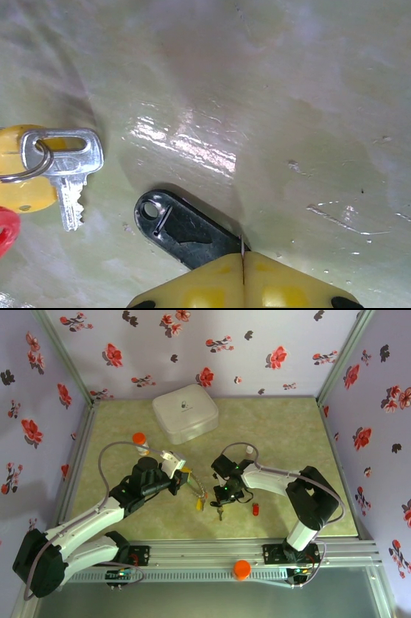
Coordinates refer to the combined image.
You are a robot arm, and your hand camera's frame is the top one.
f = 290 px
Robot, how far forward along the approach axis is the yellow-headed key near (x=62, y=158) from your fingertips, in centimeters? 2.0
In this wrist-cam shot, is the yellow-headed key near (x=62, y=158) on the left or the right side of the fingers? left
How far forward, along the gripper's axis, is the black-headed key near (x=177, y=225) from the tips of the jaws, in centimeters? 1.5
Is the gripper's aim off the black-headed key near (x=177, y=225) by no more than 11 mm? No.
